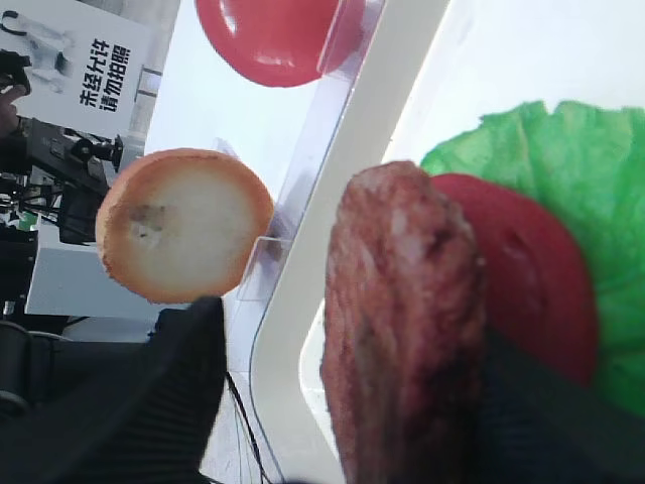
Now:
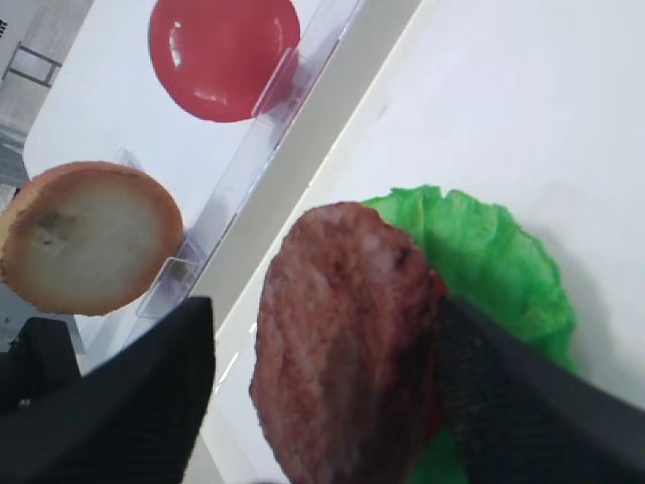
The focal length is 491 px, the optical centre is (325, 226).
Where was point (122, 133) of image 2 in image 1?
[216, 123]
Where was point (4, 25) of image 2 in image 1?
[128, 52]
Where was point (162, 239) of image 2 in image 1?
[254, 220]
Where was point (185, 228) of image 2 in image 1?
[276, 205]
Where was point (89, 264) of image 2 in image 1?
[186, 253]
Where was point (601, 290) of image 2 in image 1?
out of view
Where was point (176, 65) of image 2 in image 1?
[233, 32]
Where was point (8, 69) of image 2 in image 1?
[137, 91]
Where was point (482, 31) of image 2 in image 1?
out of view
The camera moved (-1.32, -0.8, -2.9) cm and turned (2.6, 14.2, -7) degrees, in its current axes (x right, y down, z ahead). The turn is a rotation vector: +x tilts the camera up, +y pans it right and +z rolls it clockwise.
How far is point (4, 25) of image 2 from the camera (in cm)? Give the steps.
Same point in image 1: (128, 52)
Lens distortion: small
Without the rotation = (128, 52) rotated by (-2.6, -14.2, 7) degrees = (-1, 21)
Disparity in x = -1 − 4 = -5 px, too small to triangulate
Depth ≈ 252.8 cm
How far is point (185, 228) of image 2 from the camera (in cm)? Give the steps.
Same point in image 1: (276, 205)
Lens distortion: small
Without the rotation = (276, 205) rotated by (-2.6, -14.2, 7) degrees = (149, 213)
Disparity in x = 149 − 185 = -36 px
Pixels from centre = 149 − 325 = -176 px
Depth = (focal length × move right − pixels from centre × move ahead) ÷ disparity = (491 × (-1.32) − (-176) × (-2.9)) ÷ (-36) = (-648.12 − 510.4) ÷ (-36) = -1158.52 ÷ (-36) = 32.2 cm
